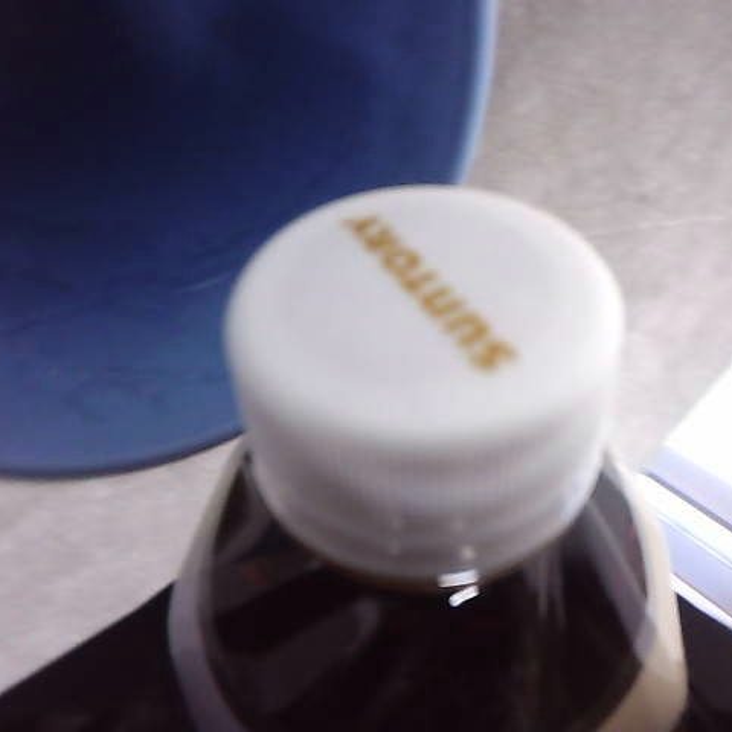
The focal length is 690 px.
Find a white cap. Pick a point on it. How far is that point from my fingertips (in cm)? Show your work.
Where the fingertips would meet: at (418, 528), depth ~ 12.3 cm
White cap: at (426, 331), depth ~ 6.8 cm
Ahead = object depth - fingertip depth = 6.8 - 12.3 = -5.5 cm
Right of the fingertips ~ 0.0 cm
Down from the fingertips ~ -3.3 cm
Straight-line distance = sqrt(ahead**2 + right**2 + down**2) = sqrt((-5.5)**2 + 0.0**2 + (-3.3)**2) = 6.4 cm
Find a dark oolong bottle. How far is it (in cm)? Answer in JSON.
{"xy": [426, 555], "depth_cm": 7.3}
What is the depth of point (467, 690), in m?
0.070
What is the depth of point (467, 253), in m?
0.065
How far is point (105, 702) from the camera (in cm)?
6.8
